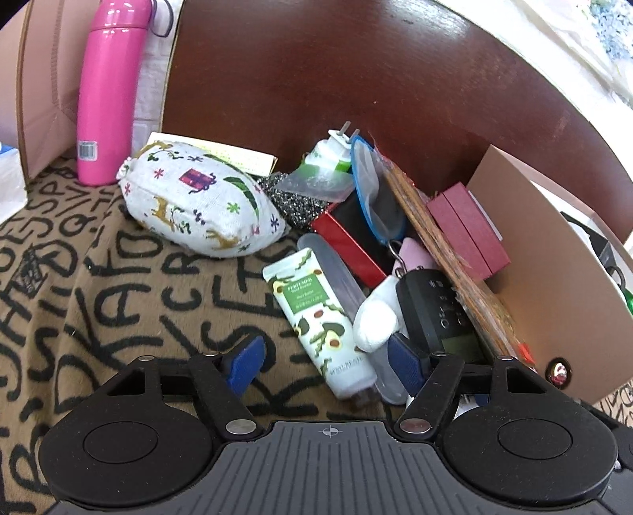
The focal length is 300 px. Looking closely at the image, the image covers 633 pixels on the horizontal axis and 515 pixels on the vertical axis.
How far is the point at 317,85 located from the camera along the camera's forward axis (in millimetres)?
253

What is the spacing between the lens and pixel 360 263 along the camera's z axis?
0.205m

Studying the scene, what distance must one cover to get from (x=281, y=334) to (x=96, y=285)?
0.398 feet

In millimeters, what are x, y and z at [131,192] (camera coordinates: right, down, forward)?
(-128, -46, 173)

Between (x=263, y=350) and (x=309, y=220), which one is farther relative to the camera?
(x=309, y=220)

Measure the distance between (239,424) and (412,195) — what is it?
20.4cm

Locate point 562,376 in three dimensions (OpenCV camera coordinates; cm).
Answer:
(18.3, 8.7, 15.0)

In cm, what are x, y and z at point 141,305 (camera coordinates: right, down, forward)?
(-10.5, 2.8, 15.3)

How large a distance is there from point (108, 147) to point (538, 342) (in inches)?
16.54

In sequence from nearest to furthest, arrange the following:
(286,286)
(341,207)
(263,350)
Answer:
(263,350) → (286,286) → (341,207)

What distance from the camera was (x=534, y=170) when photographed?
0.287 m

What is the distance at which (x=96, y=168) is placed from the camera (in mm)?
221

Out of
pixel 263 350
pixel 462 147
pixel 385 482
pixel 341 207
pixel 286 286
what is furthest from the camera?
pixel 462 147

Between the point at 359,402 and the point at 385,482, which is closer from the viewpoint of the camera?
the point at 385,482

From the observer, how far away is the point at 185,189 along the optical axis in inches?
6.45

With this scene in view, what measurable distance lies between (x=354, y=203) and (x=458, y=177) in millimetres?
184

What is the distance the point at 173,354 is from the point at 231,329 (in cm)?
3.8

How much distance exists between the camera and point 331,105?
0.266 meters

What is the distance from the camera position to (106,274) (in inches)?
6.16

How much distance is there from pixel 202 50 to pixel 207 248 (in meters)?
0.208

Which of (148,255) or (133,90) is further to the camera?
(133,90)

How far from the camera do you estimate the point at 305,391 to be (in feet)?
0.485

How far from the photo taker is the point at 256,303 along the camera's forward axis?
0.600 feet
